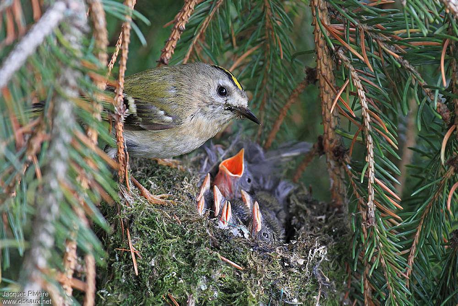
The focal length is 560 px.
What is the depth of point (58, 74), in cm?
10.9
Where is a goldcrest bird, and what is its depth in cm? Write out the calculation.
Pixel: (179, 108)
Opposite edges: (105, 149), (242, 88)
Apparent size = sqrt((242 - 105)**2 + (149 - 88)**2) = 150 px
Real size ~ 5.3 cm
Distance from the camera = focal length * real size / apparent size = 560 * 5.3 / 150 = 19.8 cm
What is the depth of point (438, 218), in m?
0.147
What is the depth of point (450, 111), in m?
0.145
